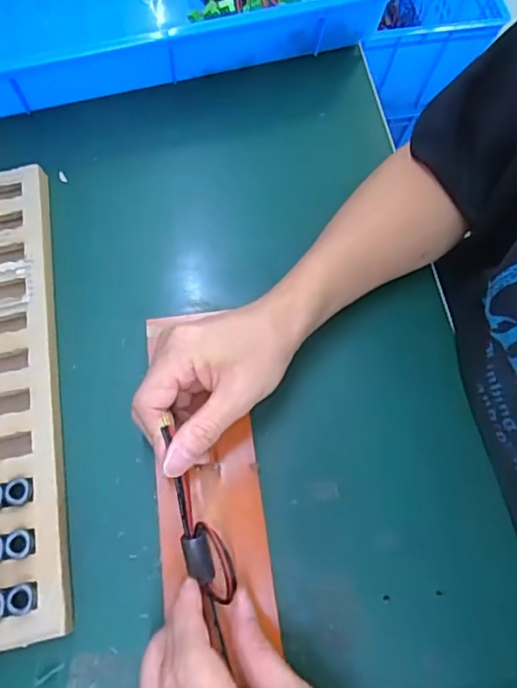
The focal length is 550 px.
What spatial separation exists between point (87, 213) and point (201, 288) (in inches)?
4.95

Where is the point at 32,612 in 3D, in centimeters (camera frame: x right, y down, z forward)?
(-14.3, 16.4, 36.2)

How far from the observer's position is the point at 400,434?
42.8 centimetres

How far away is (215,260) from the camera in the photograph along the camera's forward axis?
46.2cm

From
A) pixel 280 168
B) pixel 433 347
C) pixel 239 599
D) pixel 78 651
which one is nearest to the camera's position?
pixel 239 599

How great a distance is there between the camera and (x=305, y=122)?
1.671 feet

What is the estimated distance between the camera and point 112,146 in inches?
19.23

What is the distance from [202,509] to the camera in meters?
0.40

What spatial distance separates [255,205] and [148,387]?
21.7 centimetres

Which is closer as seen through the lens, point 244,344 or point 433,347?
point 244,344

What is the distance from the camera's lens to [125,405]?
1.391 feet

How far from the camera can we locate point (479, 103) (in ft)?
1.21

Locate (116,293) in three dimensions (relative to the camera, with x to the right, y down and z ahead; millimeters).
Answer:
(-119, -43, 445)

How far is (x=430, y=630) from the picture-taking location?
396 millimetres

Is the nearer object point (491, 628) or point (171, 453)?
point (171, 453)

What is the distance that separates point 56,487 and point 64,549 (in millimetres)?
39

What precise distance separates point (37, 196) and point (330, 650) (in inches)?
15.78

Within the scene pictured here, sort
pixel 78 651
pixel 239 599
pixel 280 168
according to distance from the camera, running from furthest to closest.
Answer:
pixel 280 168
pixel 78 651
pixel 239 599

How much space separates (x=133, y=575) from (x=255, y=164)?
34.9 cm

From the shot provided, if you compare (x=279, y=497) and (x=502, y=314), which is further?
(x=279, y=497)

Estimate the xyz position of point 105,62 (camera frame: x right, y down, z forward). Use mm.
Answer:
(-137, -251, 444)

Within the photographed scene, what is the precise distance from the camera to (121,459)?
0.41 metres

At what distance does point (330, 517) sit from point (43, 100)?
434 millimetres
